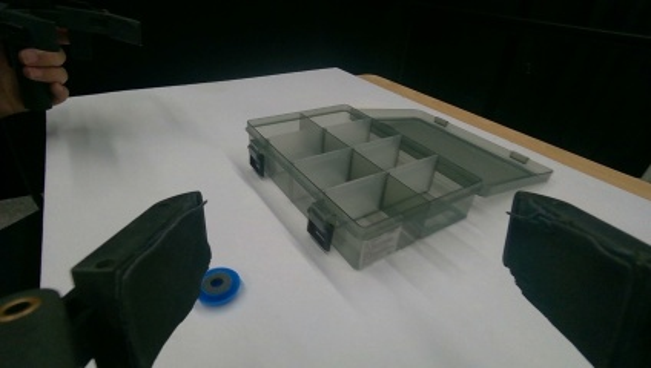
Point column 220, row 229 is less than 20 inches from camera, true? True or false?
Answer:
True.
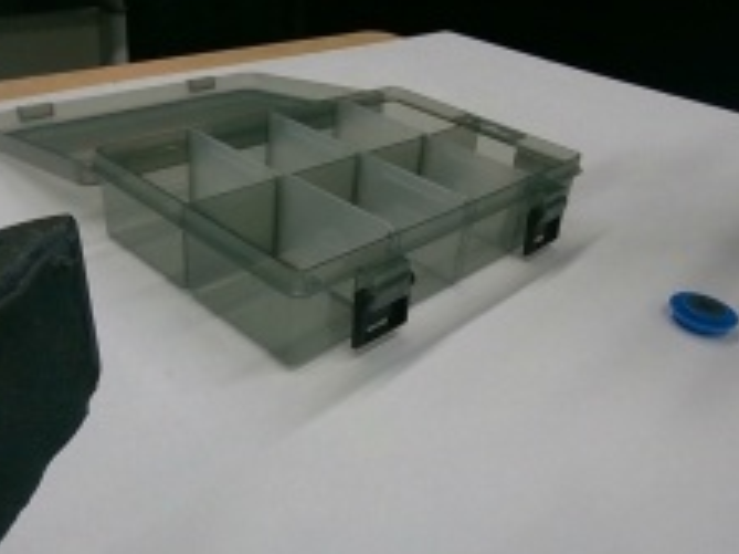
Point column 700, row 174 is less than 8.2 inches from camera, true? True or false?
Answer:
False.
